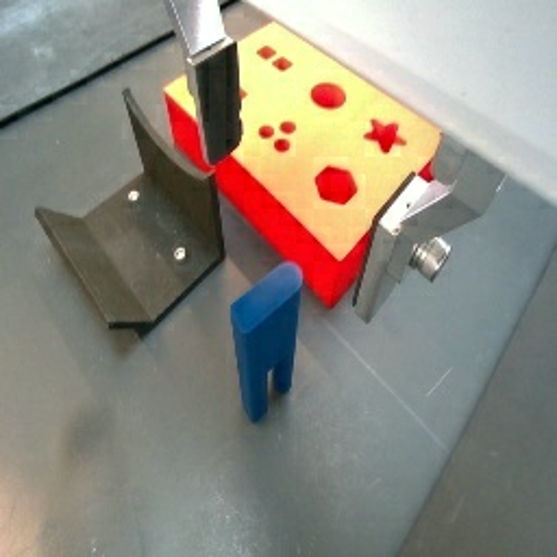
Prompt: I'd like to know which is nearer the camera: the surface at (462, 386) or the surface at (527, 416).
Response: the surface at (527, 416)

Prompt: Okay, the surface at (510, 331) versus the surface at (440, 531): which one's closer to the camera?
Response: the surface at (440, 531)

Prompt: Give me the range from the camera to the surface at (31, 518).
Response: about 21.4 centimetres

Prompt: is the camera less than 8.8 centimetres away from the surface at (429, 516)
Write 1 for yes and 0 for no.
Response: 0

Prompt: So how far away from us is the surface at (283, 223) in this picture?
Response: about 27.8 centimetres

